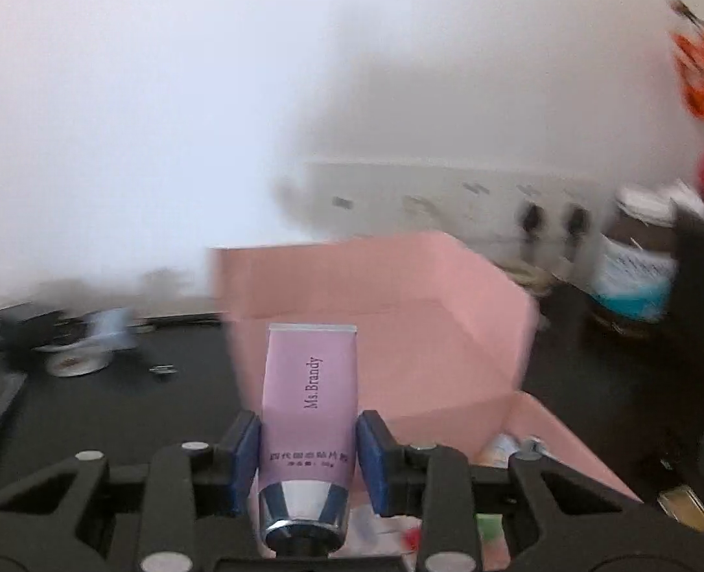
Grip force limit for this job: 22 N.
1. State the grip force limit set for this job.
22 N
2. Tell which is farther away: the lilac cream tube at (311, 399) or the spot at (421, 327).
the spot at (421, 327)
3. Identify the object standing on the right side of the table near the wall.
It is a dark bottle with a white lid and a white and blue label.
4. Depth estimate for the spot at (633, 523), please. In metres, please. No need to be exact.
0.06 metres
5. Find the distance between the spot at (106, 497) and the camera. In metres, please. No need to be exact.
0.08 metres
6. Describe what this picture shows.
A gripper holds up a small cosmetic-style tube in front of an open box on a dark tabletop, with a pale wall and sockets behind.
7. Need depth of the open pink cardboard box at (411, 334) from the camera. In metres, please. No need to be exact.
0.33 metres
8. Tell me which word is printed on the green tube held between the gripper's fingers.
The tube in the gripper is pinkish-purple, not green, and it reads "Ms.Brandy".
